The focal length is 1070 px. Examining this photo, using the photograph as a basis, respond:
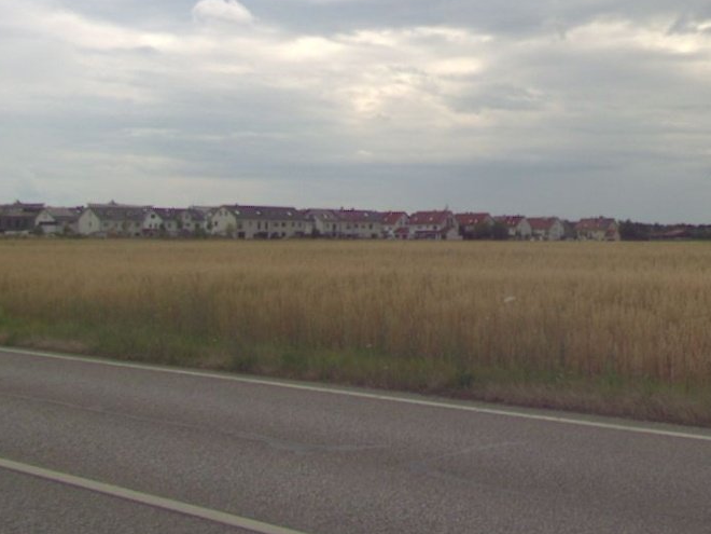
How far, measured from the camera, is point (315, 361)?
11483 mm

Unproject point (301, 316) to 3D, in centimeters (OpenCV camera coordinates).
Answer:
(-64, 58, 1323)

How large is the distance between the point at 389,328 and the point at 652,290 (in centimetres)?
295

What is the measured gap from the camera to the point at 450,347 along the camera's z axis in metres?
9.91

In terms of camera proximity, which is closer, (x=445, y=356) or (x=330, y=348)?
(x=445, y=356)

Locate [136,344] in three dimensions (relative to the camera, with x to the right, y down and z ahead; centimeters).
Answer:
(-261, 90, 1322)

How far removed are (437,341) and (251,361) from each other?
2016 millimetres

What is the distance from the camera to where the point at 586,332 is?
10.7m

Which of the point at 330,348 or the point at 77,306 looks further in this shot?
the point at 77,306

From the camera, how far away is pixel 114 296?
16.0 metres

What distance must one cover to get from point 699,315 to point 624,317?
2.39 ft

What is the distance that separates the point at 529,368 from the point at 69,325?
26.2ft

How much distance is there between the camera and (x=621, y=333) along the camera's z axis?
409 inches

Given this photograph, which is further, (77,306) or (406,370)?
(77,306)

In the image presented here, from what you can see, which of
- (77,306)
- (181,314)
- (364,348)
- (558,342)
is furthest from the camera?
(77,306)

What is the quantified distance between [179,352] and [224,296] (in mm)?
2096

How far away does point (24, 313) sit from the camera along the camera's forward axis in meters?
17.1

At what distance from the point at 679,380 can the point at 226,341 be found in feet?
15.6

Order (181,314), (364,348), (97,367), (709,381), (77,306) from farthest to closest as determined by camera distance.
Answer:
(77,306) → (181,314) → (97,367) → (364,348) → (709,381)

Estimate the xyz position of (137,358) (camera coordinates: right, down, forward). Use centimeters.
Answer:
(-253, 102, 1286)

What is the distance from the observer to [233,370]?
11.7 meters

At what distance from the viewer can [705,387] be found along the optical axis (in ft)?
31.0

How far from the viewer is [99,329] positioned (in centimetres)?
1409
